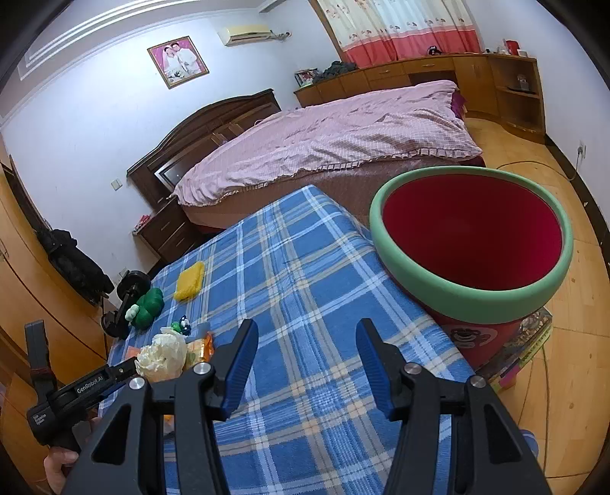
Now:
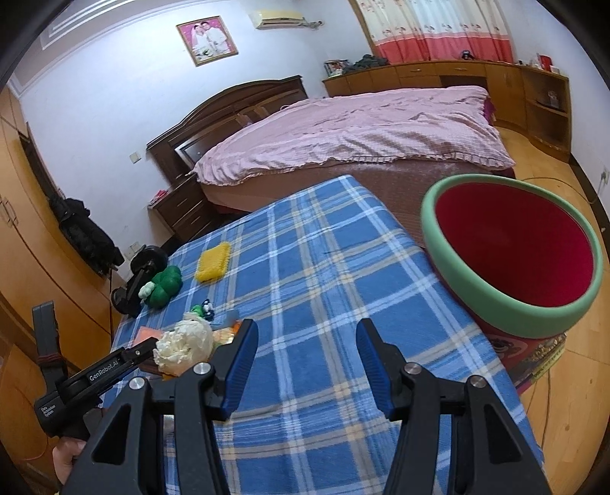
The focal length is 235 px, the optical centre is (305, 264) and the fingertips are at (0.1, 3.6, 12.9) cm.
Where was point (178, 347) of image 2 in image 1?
[155, 358]
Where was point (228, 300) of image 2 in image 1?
[202, 315]
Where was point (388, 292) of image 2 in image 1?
[340, 293]
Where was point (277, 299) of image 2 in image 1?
[242, 310]
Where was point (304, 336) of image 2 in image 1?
[265, 341]
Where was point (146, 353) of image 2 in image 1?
[129, 371]
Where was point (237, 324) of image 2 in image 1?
[209, 335]
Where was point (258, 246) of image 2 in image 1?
[228, 263]
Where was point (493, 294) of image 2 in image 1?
[444, 285]
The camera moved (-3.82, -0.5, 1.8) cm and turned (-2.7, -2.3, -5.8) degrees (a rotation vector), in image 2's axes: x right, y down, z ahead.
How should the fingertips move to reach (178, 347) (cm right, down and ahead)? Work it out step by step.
Same point in image 1: (155, 358)
Lens distortion: too large to triangulate
Depth ≈ 18.5 cm
Right of the camera ≈ -11.9 cm
Down from the camera ≈ 7.7 cm
From the fingertips = (right, down, depth) − fingertips = (-11.9, 7.7, 18.5) − (0.1, 3.6, 12.9) = (-12.0, 4.1, 5.6) cm
Between the fingers? no
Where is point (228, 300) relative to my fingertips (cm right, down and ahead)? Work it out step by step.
Same point in image 1: (202, 315)
Lens distortion: too large to triangulate
Depth ≈ 30.1 cm
Right of the camera ≈ -10.4 cm
Down from the camera ≈ 4.8 cm
From the fingertips = (right, down, depth) − fingertips = (-10.4, 4.8, 30.1) − (0.1, 3.6, 12.9) = (-10.5, 1.2, 17.2) cm
Between the fingers? no
